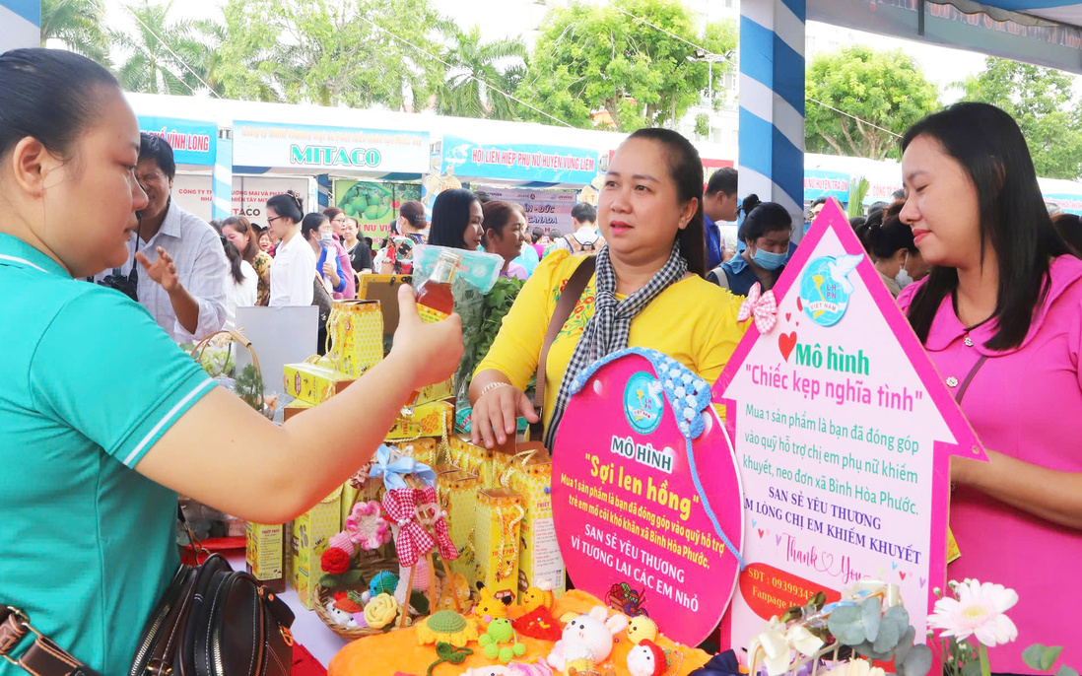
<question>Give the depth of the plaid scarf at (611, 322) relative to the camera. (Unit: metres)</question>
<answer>About 1.734 metres.</answer>
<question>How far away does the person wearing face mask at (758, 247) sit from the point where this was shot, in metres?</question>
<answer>The person wearing face mask at (758, 247) sits about 3.568 metres away.</answer>
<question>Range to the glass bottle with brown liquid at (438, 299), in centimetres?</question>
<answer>The depth is 143.7 centimetres.</answer>
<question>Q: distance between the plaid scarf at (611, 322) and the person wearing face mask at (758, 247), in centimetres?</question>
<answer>Best guess: 193.4 centimetres.</answer>
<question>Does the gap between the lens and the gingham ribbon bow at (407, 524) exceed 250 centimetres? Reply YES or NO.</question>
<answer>NO</answer>
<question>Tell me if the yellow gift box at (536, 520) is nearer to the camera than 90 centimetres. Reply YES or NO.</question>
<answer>NO</answer>
